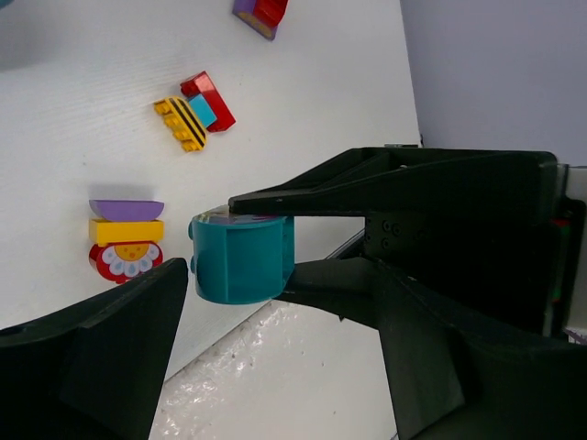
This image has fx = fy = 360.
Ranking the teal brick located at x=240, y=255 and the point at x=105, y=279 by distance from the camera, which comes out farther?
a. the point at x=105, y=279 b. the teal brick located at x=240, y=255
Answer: a.
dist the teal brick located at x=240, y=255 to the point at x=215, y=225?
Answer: 15 millimetres
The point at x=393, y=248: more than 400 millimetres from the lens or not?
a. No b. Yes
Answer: a.
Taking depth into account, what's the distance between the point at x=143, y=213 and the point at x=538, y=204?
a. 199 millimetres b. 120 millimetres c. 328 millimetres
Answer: c.
